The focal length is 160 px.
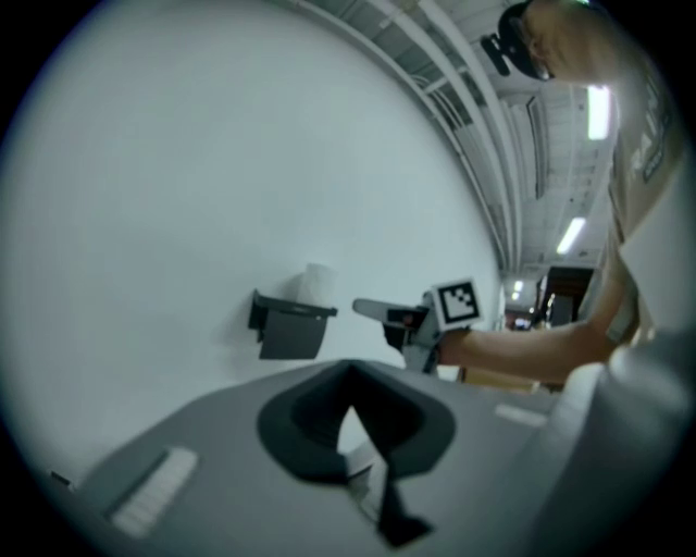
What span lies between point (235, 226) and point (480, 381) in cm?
212.8

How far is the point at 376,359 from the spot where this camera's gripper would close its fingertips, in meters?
0.566

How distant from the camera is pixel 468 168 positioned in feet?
3.773

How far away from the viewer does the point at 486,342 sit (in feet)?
0.620

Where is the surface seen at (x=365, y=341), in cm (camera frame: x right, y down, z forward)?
(6.2, 22.4, 55.7)

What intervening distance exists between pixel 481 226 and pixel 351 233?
210.5 cm

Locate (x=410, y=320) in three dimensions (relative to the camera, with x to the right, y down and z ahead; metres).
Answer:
(0.090, 0.062, 0.226)

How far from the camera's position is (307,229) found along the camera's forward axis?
0.407 metres

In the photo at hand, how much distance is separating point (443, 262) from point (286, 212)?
35.82 inches

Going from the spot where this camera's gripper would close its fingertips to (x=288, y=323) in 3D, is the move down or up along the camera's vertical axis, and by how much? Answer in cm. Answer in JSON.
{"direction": "down", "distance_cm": 3.5}

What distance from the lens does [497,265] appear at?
9.598 ft

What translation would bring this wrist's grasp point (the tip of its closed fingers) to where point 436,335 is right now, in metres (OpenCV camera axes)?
(0.114, 0.027, 0.094)

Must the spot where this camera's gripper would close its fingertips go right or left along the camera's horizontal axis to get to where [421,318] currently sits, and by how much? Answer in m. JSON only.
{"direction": "right", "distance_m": 0.099}

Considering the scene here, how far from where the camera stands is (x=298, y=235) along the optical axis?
395mm

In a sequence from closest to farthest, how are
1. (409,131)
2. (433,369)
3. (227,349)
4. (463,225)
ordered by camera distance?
(433,369) < (227,349) < (409,131) < (463,225)

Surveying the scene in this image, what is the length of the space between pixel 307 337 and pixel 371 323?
297 mm

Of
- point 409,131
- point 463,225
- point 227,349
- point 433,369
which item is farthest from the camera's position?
point 463,225

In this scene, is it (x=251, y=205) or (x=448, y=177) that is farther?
(x=448, y=177)

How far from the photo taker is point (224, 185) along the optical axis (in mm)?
281

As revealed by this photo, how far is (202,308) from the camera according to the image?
0.274 metres

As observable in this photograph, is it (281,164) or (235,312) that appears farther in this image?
(281,164)

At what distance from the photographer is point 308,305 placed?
0.316 metres

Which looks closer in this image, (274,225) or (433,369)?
(433,369)

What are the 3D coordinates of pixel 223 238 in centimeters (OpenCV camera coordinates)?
(-26.4, -8.3, 29.4)

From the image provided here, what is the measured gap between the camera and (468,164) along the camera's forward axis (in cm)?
111.4

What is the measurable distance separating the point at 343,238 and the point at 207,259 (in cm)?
34.9

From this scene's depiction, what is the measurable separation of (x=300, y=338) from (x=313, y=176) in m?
0.413
